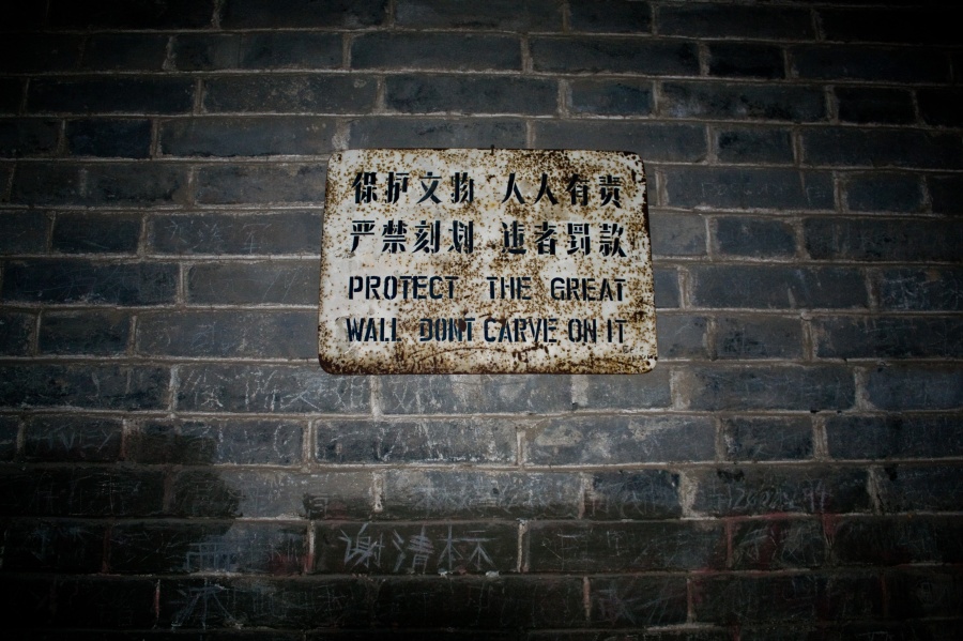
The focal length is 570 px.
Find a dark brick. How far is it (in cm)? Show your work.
Position in the image: (416, 548)
Edge pixels: (316, 550), (517, 548)
Apparent span = √((517 - 316)² + (550 - 548)²) = 201 px
True span ≈ 34.9 cm
Distance from the camera = focal length · true span / apparent span = 570 · 34.9 / 201 = 99.0 cm
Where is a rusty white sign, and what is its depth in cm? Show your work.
Position in the image: (485, 264)
Edge pixels: (321, 261), (648, 264)
Apparent span = √((648 - 321)² + (264 - 261)²) = 327 px
True span ≈ 59.9 cm
Distance from the camera = focal length · true span / apparent span = 570 · 59.9 / 327 = 104.4 cm
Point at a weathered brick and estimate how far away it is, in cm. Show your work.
Position in the image: (415, 441)
Edge pixels: (317, 443), (514, 441)
Apparent span = √((514 - 317)² + (443 - 441)²) = 197 px
True span ≈ 35.0 cm
Distance from the camera = focal length · true span / apparent span = 570 · 35.0 / 197 = 101.3 cm
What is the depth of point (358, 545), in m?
0.990
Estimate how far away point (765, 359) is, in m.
1.059
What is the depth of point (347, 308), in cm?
102.1
